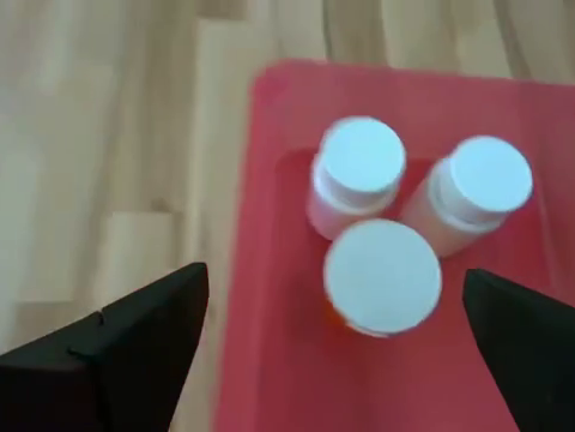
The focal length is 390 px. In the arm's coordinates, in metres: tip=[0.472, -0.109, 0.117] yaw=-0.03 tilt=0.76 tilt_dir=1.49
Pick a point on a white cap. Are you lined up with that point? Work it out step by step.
White cap: at (382, 277)
Spot straight below the gripper: (317, 337)
Offset right in the image ≈ 0.022 m
Offset up in the image ≈ 0.015 m
Image right, in the arm's axes = (cos(yaw), sin(yaw)) = (cos(-0.03), sin(-0.03)) = (1.000, -0.030)
Image up, in the arm's axes = (-sin(yaw), cos(yaw)) = (0.030, 1.000)
Move = offset right · image right + offset up · image up = 0.022 · (1.000, -0.030) + 0.015 · (0.030, 1.000) = (0.022, 0.014) m
Target = tip + move = (0.472, -0.109) + (0.022, 0.014) = (0.494, -0.095) m
Distance to move = √(0.022² + 0.014²) = 0.026 m
Lined up (within 0.02 m)? 0.026 ≥ 0.02, so no
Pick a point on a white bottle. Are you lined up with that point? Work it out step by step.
White bottle: at (476, 187)
Spot straight below the gripper: (317, 337)
Offset right in the image ≈ 0.065 m
Offset up in the image ≈ 0.054 m
Image right, in the arm's axes = (cos(yaw), sin(yaw)) = (cos(-0.03), sin(-0.03)) = (1.000, -0.030)
Image up, in the arm's axes = (-sin(yaw), cos(yaw)) = (0.030, 1.000)
Move = offset right · image right + offset up · image up = 0.065 · (1.000, -0.030) + 0.054 · (0.030, 1.000) = (0.067, 0.052) m
Target = tip + move = (0.472, -0.109) + (0.067, 0.052) = (0.539, -0.057) m
Distance to move = √(0.067² + 0.052²) = 0.085 m
Lined up (within 0.02 m)? 0.085 ≥ 0.02, so no
